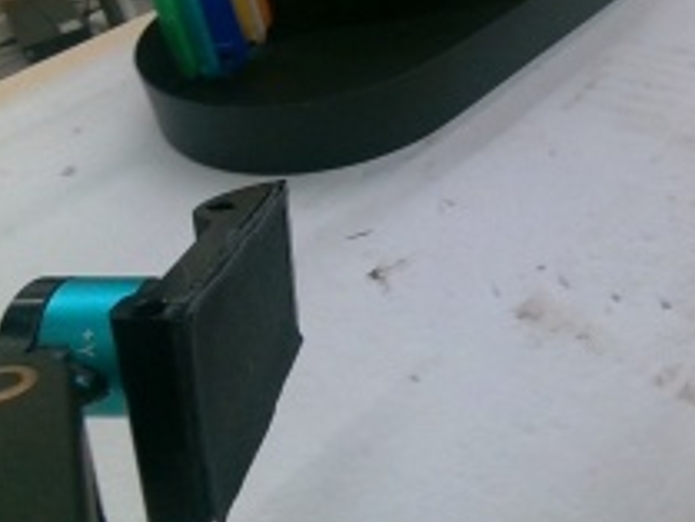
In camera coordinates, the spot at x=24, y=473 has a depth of 6 centimetres.
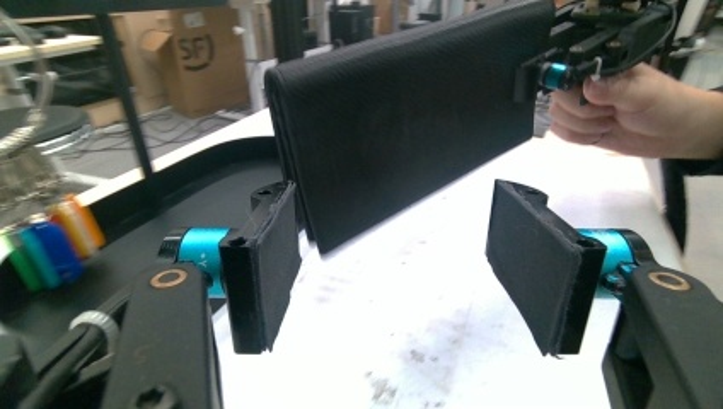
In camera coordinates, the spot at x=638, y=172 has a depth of 42 centimetres.
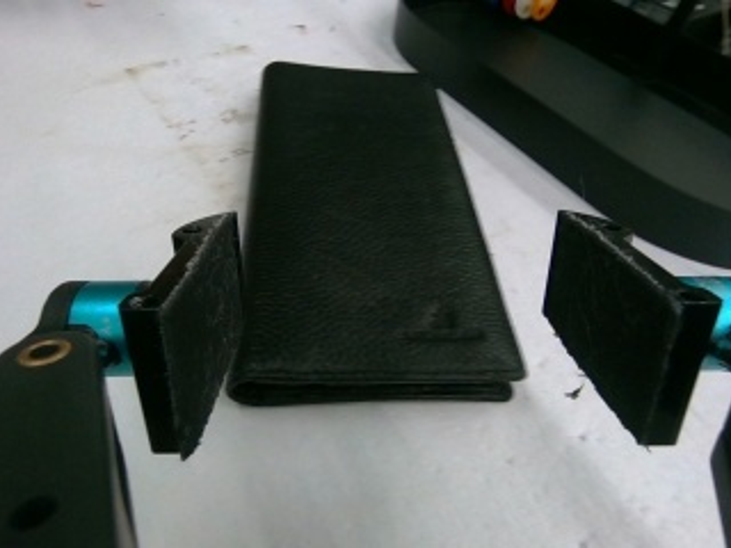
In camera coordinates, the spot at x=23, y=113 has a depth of 24 centimetres.
